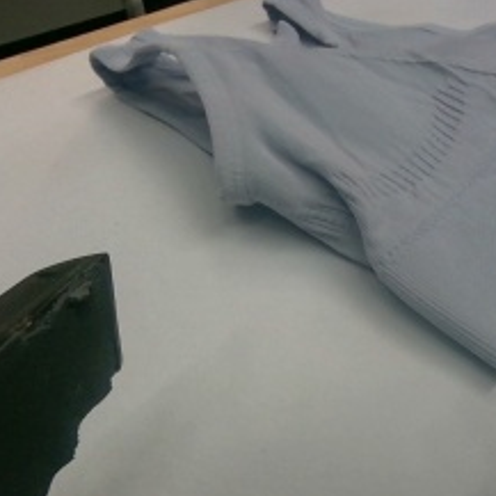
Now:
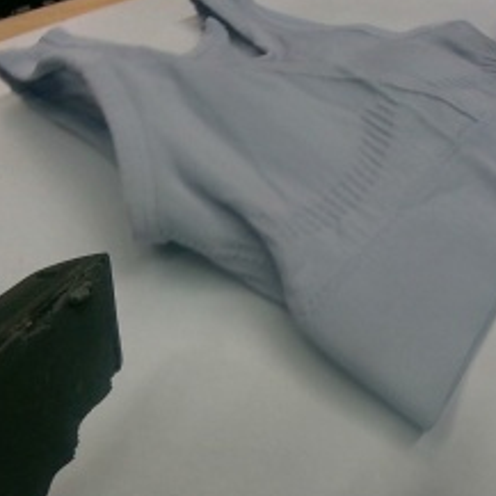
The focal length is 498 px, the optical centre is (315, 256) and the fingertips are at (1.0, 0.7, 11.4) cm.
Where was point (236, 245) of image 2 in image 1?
[317, 205]
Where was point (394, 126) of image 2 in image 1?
[465, 104]
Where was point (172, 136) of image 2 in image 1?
[258, 108]
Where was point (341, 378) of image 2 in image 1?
[418, 326]
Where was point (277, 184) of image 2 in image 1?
[354, 153]
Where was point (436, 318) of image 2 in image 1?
out of view
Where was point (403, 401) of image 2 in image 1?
[480, 348]
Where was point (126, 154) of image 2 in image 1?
[217, 122]
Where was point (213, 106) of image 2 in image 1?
[294, 84]
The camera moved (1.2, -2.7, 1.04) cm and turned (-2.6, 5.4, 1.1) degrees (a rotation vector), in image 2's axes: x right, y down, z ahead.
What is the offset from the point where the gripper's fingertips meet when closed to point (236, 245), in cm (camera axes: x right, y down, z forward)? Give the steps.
In image 1: (317, 205)
Lens distortion: small
Corrected for the turn = (317, 205) rotated by (2.6, -5.4, -1.1) degrees = (269, 182)
Shift in y = 182 - 245 = -63 px
Pixels from centre = 182 - 256 = -74 px
Depth = (focal length × move down - pixels from centre × move ahead) / shift = (498 × (-2.7) - (-74) × 1.04) / (-63) = (-1344.6 - (-76.96)) / (-63) = -1267.64 / (-63) = 20.1 cm
Right of the camera = (x - centre x) × depth / focal length = (236 - 315) × 20.1 / 498 = -3.2 cm
Down from the camera = (y - centre y) × depth / focal length = (245 - 256) × 20.1 / 498 = -0.4 cm
Offset = (right, down, depth) - fingertips = (-3.2, -0.4, 20.1) - (1.0, 0.7, 11.4) = (-4.2, -1.1, 8.7) cm
If I closed now, would that point be between the fingertips? no
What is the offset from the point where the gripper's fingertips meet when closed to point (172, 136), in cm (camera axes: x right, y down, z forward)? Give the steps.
In image 1: (258, 108)
Lens distortion: small
Corrected for the turn = (258, 108) rotated by (2.6, -5.4, -1.1) degrees = (205, 82)
Shift in y = 82 - 136 = -54 px
Pixels from centre = 82 - 256 = -174 px
Depth = (focal length × move down - pixels from centre × move ahead) / shift = (498 × (-2.7) - (-174) × 1.04) / (-54) = (-1344.6 - (-180.96)) / (-54) = -1163.64 / (-54) = 21.5 cm
Right of the camera = (x - centre x) × depth / focal length = (172 - 315) × 21.5 / 498 = -6.2 cm
Down from the camera = (y - centre y) × depth / focal length = (136 - 256) × 21.5 / 498 = -5.2 cm
Offset = (right, down, depth) - fingertips = (-6.2, -5.2, 21.5) - (1.0, 0.7, 11.4) = (-7.2, -5.9, 10.1) cm
If I closed now, would that point be between the fingertips? no
